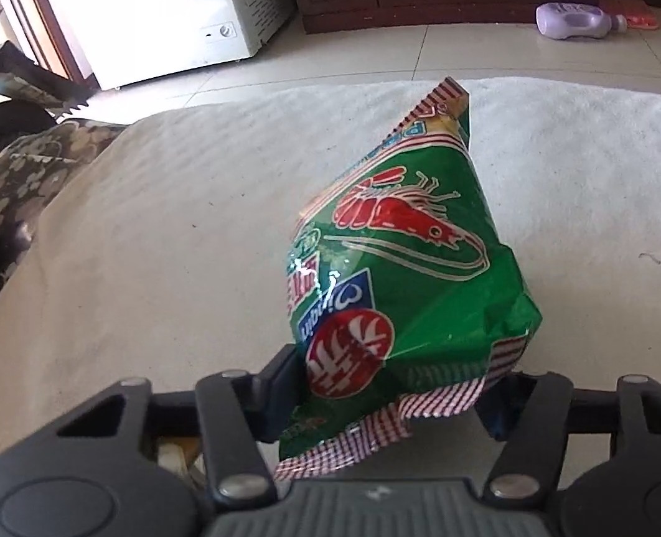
The camera sees the spot at pixel <635, 406> at a depth of seven centimetres.
The camera sees the spot at pixel <572, 140> at a depth of twenty-six centimetres.
The camera sees the spot at pixel <199, 151> at a depth of thirty-five centimetres.
The camera sees the spot at pixel <386, 71> at a depth of one hundred thirty-five centimetres.
The camera sees the spot at pixel <25, 240> at a depth of thirty-five centimetres.
The camera sees the spot at pixel <162, 239> at a depth of twenty-nine centimetres.
The vector from the spot at pixel <25, 240> to the spot at pixel <162, 239> has a length of eighteen centimetres.
From the lens, the spot at pixel <216, 536> is about five centimetres away.
